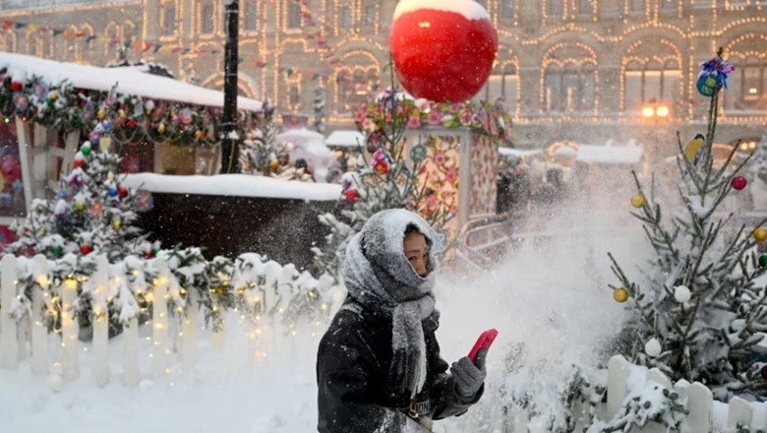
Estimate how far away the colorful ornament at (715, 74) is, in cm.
421.5
